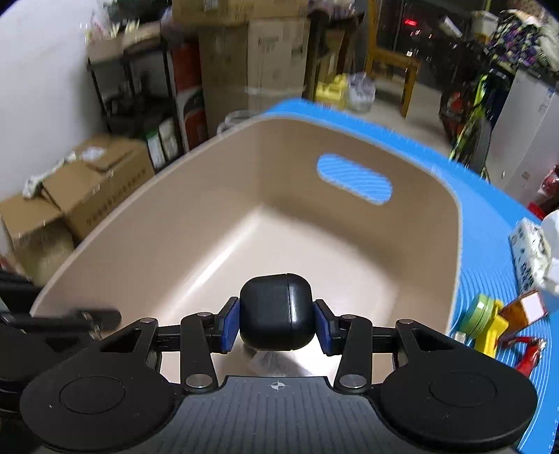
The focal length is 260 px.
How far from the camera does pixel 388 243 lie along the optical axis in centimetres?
25.8

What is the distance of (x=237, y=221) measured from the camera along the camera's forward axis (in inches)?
11.02

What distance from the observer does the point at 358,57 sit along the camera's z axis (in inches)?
56.01

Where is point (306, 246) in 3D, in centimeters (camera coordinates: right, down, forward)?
(3.1, 0.1, 28.3)

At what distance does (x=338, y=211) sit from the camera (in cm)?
27.5

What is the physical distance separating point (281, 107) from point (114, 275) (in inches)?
18.70

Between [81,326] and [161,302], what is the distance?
96 mm

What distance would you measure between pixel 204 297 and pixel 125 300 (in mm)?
81

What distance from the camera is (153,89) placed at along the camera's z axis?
0.86 metres

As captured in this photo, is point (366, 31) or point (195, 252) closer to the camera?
point (195, 252)

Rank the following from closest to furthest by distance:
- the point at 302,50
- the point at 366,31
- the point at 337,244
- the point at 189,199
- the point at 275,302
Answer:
the point at 275,302 → the point at 189,199 → the point at 337,244 → the point at 302,50 → the point at 366,31

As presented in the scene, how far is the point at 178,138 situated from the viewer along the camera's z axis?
1006 mm

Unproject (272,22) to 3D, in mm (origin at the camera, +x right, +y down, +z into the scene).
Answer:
(-20, -756, 643)

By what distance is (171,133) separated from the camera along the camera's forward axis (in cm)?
96.4

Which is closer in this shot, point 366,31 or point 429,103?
point 366,31

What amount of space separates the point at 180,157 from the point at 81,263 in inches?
42.51

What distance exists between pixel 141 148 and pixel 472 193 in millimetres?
968

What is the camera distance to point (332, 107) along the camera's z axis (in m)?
1.28

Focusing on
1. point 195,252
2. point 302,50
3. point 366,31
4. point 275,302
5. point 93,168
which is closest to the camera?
point 275,302

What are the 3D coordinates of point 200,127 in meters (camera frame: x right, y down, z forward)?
(-0.349, -0.530, 1.054)

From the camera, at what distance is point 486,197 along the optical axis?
37.0 centimetres

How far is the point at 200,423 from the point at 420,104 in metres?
2.52

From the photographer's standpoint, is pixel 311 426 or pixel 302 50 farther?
pixel 302 50
